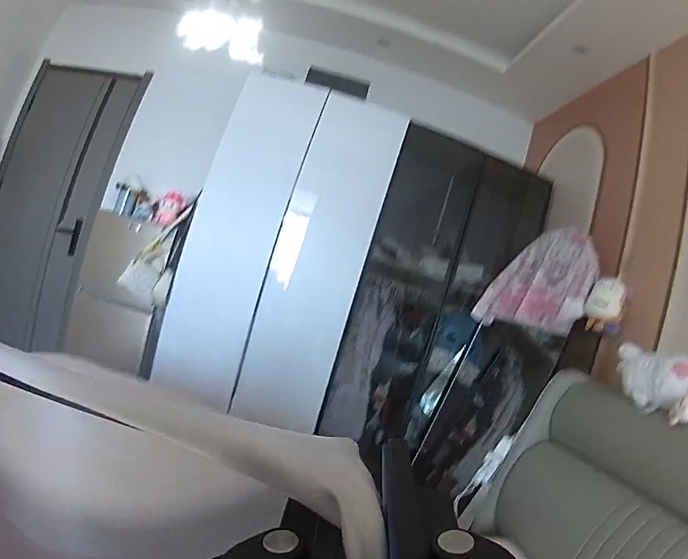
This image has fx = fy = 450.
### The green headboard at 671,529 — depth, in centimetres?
66 centimetres

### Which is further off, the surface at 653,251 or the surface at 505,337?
the surface at 505,337

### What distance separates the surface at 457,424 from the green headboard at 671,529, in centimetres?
140 centimetres

